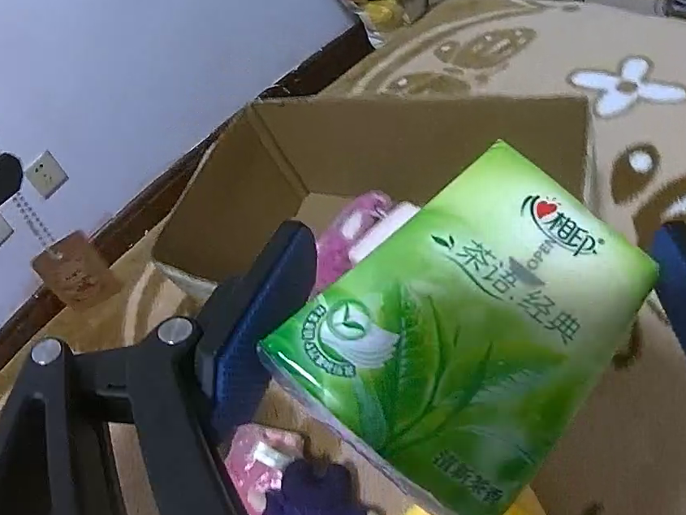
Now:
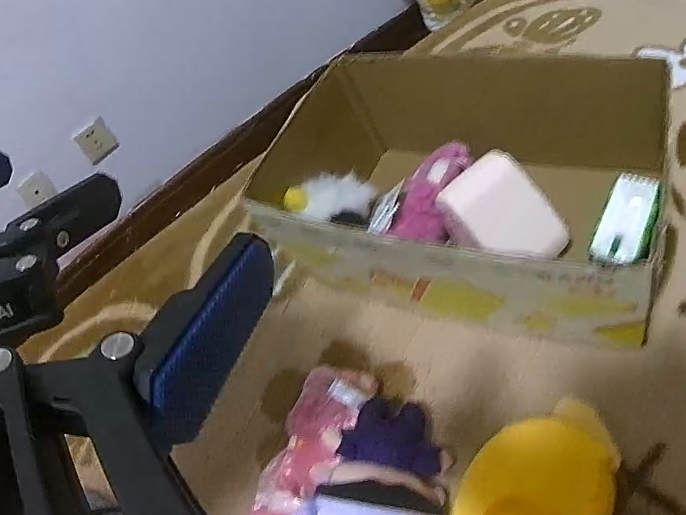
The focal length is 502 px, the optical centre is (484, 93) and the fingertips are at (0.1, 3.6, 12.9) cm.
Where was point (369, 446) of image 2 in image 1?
[294, 509]
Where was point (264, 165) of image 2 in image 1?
[172, 223]
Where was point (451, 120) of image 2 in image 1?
[369, 163]
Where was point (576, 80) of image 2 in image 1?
[490, 120]
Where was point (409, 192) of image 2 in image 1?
[322, 246]
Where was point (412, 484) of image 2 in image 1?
out of view
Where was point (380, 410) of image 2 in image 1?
[304, 471]
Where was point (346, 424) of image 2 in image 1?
[271, 485]
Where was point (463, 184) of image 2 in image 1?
[377, 237]
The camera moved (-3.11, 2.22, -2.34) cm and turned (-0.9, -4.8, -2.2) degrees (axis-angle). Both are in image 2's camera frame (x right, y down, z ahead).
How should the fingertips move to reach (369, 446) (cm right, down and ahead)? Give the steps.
Same point in image 1: (294, 509)
Lens distortion: too large to triangulate
Depth by eye ≈ 21.6 cm
Right of the camera ≈ -6.2 cm
Down from the camera ≈ 19.1 cm
Offset = (right, down, depth) − fingertips = (-6.2, 19.1, 21.6) − (0.1, 3.6, 12.9) = (-6.3, 15.5, 8.7) cm
Would the fingertips close on that exact spot? no
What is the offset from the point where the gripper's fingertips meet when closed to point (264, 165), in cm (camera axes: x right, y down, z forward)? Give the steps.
Same point in image 1: (172, 223)
Lens distortion: too large to triangulate
Depth by eye ≈ 30.2 cm
Right of the camera ≈ -14.3 cm
Down from the camera ≈ 4.7 cm
Offset = (right, down, depth) − fingertips = (-14.3, 4.7, 30.2) − (0.1, 3.6, 12.9) = (-14.4, 1.1, 17.3) cm
Would the fingertips close on that exact spot? no
